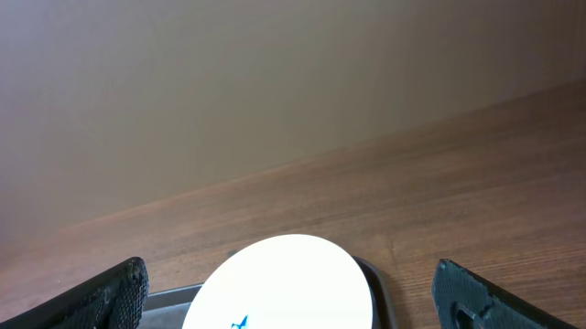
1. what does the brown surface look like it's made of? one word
wood
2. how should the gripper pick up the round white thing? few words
gently, by its rim
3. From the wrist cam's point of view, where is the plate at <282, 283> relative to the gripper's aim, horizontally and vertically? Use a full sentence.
The lateral and vertical move bringing the gripper in line with the plate at <282, 283> is 1.0 cm to the left and 18.1 cm down.
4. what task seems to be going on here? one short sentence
The gripper seems to be picking up or placing a white plate at a dark holder.
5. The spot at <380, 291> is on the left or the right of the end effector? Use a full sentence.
Relative to the gripper, the spot at <380, 291> is on the right.
